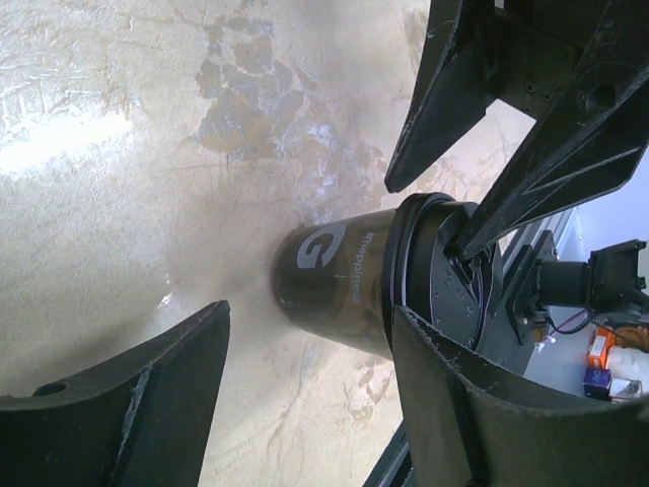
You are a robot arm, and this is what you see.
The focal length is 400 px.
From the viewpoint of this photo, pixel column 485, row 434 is 0.062 metres away.
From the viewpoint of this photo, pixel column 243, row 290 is 0.219 metres away.
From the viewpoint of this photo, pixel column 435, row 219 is 0.167 metres away.
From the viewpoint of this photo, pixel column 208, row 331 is 0.120 metres away.
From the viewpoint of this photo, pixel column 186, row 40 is 0.194 metres away.
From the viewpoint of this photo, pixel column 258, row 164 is 0.225 metres away.
